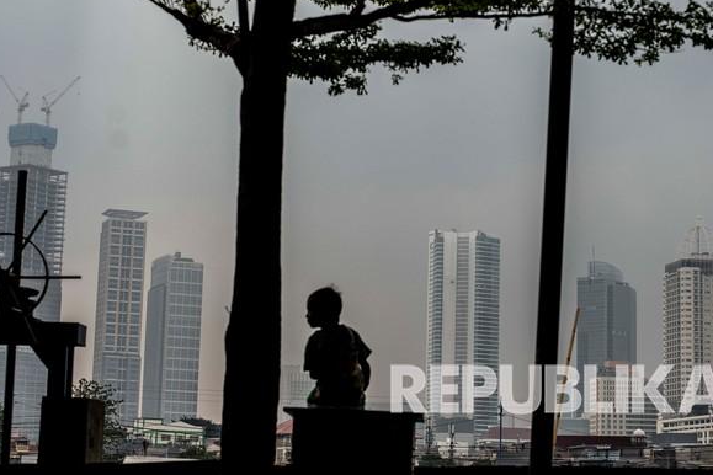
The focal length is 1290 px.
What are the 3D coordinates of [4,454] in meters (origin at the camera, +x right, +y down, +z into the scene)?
(-2.51, 1.55, 9.27)

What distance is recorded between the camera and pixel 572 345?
807 centimetres

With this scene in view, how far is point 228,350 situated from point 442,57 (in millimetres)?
4927

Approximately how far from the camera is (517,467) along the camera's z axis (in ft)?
19.5

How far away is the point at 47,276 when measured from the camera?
9776 millimetres

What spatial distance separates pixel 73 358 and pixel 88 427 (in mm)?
1487

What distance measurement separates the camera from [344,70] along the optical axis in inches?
476

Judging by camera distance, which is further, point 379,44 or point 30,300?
point 379,44

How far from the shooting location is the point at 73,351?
9.32 m

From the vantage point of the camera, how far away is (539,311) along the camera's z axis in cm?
532

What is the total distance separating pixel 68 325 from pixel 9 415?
0.79 metres

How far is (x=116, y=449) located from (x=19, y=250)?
233 feet

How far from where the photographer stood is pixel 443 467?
587 cm

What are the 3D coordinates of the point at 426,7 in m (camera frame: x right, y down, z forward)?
(0.55, -1.80, 10.07)

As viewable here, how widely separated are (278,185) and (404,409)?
7.55ft

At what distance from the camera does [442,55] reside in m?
11.8

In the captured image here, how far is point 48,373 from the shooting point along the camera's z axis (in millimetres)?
9186

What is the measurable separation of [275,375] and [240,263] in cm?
71

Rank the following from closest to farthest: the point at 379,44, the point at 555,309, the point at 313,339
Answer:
the point at 555,309 → the point at 313,339 → the point at 379,44

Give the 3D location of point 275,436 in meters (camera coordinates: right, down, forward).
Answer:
(-0.48, 1.17, 7.65)

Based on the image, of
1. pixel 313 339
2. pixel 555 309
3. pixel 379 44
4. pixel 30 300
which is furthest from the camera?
pixel 379 44

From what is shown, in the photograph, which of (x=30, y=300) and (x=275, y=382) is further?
(x=30, y=300)
